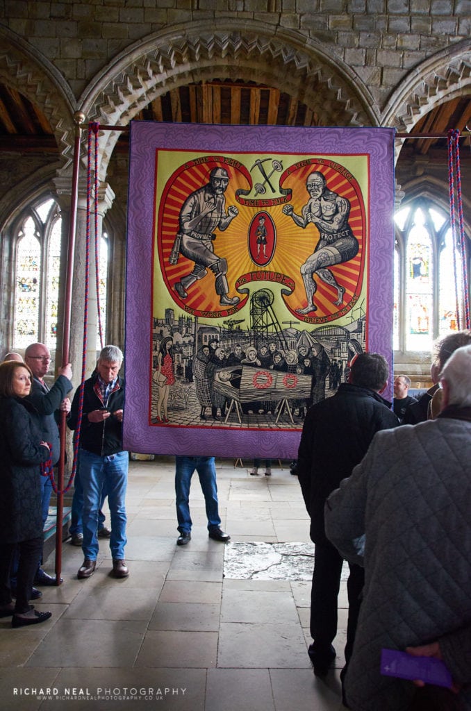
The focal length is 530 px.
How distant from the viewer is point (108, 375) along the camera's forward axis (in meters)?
3.87

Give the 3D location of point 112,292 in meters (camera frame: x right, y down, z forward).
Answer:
(-2.37, -1.21, 10.20)

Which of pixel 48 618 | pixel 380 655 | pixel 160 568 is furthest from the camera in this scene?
pixel 160 568

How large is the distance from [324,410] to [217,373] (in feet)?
2.55

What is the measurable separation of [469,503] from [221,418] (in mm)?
1864

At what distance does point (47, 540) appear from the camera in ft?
13.1

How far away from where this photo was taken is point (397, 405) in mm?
5801

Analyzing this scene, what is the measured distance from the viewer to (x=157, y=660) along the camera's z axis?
2.54 meters

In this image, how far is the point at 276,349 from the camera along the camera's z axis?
10.0 feet

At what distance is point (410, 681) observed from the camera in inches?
55.9

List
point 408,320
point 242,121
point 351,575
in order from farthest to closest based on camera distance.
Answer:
point 408,320, point 242,121, point 351,575

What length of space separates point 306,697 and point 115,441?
2077mm

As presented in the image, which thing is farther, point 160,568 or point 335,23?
point 335,23

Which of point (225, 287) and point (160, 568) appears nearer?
point (225, 287)

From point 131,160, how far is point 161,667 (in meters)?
2.74

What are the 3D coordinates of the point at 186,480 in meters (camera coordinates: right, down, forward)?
(-0.41, 1.03, 4.38)

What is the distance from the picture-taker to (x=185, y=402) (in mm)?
3078

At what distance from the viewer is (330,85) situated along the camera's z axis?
5.59 meters

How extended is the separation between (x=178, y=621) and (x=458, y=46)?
5.99 metres

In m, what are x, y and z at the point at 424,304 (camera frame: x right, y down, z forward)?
(4.02, -1.09, 11.24)

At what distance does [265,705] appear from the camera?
7.27ft

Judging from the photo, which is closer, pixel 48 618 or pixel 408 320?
pixel 48 618

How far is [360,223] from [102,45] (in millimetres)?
4111
